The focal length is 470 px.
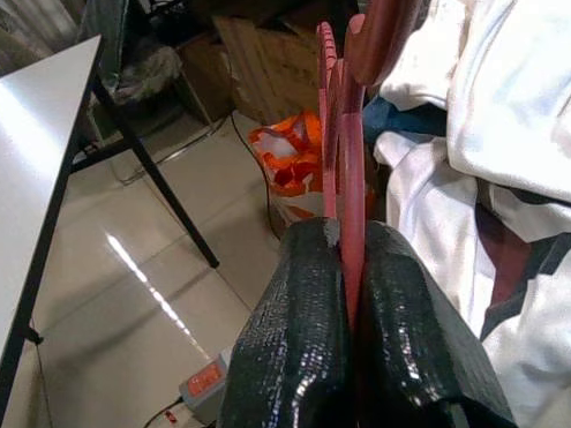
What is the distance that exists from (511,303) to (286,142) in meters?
1.083

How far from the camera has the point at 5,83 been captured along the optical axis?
3.089 feet

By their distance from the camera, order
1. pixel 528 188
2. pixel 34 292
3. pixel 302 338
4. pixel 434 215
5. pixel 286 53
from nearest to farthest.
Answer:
pixel 302 338 < pixel 528 188 < pixel 434 215 < pixel 34 292 < pixel 286 53

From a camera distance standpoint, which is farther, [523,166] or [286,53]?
[286,53]

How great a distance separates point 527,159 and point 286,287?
7.52 inches

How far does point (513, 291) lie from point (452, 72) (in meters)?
0.124

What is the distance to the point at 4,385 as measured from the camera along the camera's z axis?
32.6 cm

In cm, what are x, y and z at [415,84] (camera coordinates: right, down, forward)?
(7.6, -7.5, 26.8)

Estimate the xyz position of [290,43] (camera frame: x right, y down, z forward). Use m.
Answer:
(0.010, -0.423, 1.142)

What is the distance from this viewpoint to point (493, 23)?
249 millimetres

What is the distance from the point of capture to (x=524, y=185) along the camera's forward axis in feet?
0.702

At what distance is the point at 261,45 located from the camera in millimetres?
1312

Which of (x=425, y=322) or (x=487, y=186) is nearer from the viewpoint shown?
(x=425, y=322)

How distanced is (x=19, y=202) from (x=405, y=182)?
0.428 meters

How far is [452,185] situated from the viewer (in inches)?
10.04

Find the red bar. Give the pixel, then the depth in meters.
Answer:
(353, 142), 0.082 meters

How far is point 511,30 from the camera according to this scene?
0.242 meters

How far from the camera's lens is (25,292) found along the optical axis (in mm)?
392
